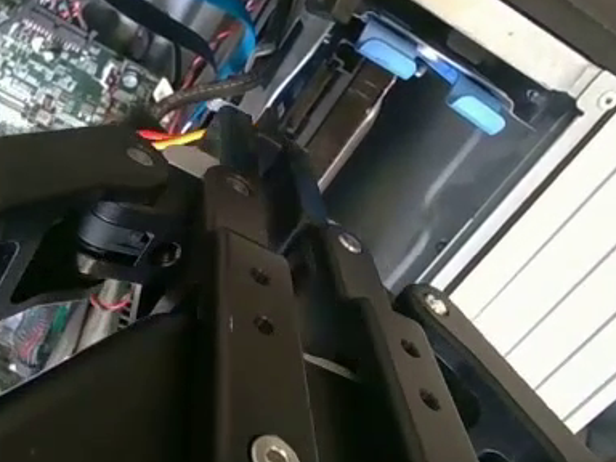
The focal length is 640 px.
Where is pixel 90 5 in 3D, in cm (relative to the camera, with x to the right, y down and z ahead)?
(-10.3, -10.7, 28.3)

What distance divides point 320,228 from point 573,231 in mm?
329

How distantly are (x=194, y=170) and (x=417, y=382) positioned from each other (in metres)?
0.058

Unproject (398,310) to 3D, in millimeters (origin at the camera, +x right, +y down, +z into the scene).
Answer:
(16, 14, 119)

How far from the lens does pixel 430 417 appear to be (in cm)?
8.3

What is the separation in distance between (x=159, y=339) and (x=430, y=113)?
19.1cm

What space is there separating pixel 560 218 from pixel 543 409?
32.5 centimetres

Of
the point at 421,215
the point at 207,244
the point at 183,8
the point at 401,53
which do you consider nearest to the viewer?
the point at 207,244

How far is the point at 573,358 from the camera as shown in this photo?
47.1 cm

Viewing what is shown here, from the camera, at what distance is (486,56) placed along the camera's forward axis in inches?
6.75

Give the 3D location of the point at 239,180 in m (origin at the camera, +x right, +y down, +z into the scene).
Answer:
(-0.013, -0.010, 0.123)

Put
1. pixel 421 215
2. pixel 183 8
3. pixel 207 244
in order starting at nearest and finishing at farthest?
pixel 207 244, pixel 421 215, pixel 183 8

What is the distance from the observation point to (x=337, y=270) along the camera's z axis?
0.371 ft

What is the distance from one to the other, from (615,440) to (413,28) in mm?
823

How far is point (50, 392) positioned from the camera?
68mm

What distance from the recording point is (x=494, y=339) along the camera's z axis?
451 mm

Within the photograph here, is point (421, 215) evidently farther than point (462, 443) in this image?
Yes

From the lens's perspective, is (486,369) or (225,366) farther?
(486,369)

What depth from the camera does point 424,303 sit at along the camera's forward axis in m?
0.119

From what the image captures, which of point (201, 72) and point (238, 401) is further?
point (201, 72)

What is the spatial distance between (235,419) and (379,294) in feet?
0.157

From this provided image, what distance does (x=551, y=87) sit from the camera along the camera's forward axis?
6.58 inches

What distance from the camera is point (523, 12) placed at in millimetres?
155
